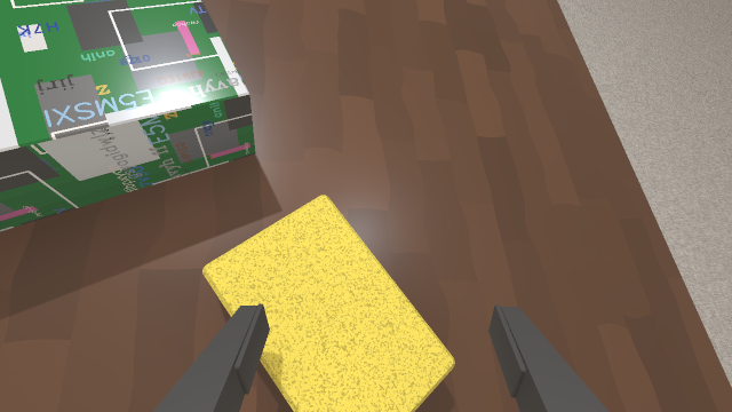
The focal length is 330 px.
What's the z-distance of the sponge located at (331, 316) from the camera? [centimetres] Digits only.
16.3
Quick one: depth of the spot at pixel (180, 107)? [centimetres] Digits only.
15.7
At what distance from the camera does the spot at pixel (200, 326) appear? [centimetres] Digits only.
17.5
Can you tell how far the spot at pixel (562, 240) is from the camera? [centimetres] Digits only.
25.6
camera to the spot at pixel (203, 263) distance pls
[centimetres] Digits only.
18.7
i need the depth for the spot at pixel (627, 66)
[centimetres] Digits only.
163.2
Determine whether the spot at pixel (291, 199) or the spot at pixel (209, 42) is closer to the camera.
spot at pixel (209, 42)
